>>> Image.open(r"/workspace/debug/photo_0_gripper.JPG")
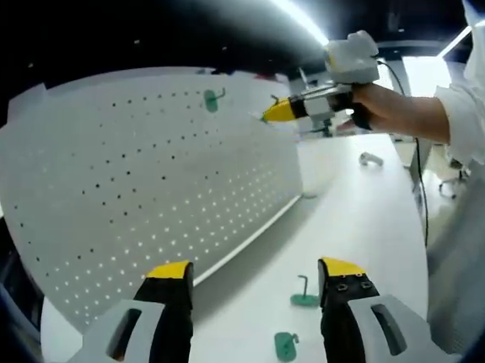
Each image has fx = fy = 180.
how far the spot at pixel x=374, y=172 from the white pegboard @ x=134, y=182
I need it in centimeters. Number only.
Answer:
76.7
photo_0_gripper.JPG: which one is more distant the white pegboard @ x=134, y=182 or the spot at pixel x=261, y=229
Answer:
spot at pixel x=261, y=229
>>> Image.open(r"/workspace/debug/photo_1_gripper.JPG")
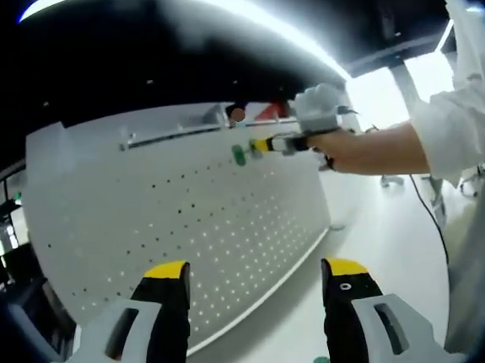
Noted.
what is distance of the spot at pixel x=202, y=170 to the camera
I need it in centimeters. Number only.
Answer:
30.8
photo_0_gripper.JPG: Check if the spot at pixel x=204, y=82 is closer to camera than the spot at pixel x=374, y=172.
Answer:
Yes
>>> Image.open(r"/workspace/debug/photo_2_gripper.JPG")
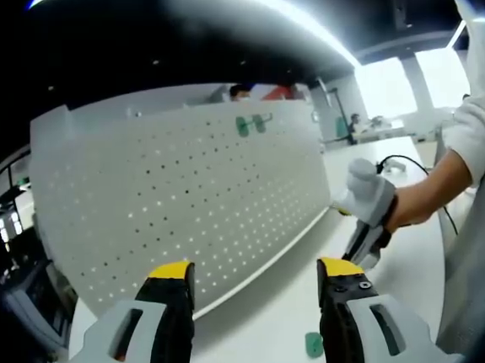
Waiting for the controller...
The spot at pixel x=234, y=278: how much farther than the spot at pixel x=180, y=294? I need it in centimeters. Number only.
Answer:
26.0
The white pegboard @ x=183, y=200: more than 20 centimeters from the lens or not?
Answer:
Yes
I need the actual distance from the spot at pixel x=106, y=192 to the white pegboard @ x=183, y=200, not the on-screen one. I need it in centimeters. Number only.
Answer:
12.9
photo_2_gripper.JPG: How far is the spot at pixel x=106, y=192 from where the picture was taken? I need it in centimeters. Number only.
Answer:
20.9
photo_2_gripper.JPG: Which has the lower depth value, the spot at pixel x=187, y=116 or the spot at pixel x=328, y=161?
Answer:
spot at pixel x=187, y=116
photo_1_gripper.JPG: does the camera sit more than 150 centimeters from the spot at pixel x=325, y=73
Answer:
Yes
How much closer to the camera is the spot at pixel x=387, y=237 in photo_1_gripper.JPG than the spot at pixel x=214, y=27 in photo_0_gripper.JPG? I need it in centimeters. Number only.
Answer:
164.4
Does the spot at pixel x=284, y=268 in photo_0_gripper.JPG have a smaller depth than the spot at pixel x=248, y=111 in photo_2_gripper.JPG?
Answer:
Yes
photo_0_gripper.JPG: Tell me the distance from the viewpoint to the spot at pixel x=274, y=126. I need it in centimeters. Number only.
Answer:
45.8
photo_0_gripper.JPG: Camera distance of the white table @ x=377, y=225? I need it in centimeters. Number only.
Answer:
30.4
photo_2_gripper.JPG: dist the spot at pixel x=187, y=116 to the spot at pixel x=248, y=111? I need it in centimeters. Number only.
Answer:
14.5
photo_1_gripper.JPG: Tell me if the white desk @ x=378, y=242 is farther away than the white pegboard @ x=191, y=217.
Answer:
Yes
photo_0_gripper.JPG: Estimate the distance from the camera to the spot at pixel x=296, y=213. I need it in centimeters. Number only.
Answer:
47.7
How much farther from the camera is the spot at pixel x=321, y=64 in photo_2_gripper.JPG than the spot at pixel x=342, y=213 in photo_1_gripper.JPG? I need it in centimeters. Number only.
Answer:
275.6
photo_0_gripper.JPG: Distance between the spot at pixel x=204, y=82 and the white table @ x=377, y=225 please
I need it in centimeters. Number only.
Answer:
46.8
